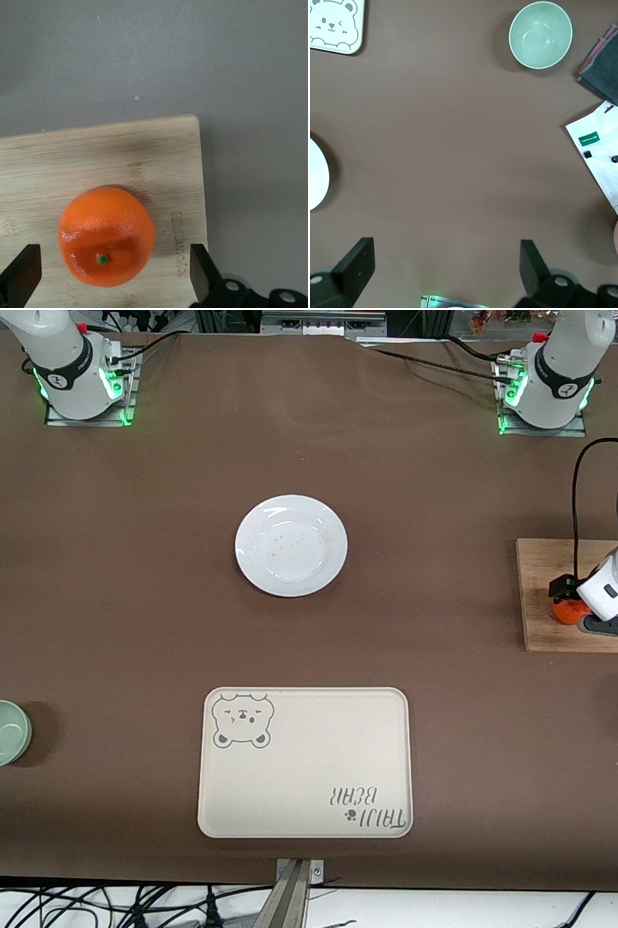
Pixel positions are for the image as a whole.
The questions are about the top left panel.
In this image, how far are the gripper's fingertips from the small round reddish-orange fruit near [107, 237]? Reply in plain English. That's about 13 millimeters.
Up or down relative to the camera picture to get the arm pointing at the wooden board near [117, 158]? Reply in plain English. Up from the camera's view.
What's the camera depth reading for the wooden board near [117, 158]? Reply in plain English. The wooden board near [117, 158] sits about 220 millimeters away.
